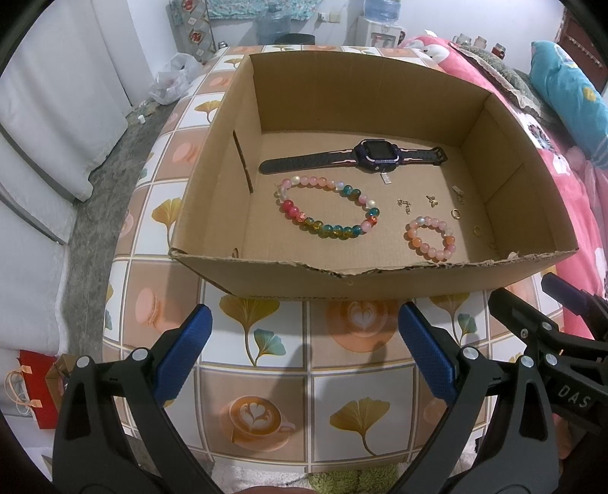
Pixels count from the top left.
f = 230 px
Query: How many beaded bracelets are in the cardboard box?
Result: There are two beaded bracelets in the box.
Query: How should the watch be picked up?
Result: Gently, by its strap
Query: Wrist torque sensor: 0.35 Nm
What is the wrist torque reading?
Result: The wrist torque reading is 0.35 Nm.
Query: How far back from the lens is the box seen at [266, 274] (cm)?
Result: 11 cm
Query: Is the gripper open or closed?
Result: It is open
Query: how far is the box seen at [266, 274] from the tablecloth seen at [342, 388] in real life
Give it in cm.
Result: 13 cm
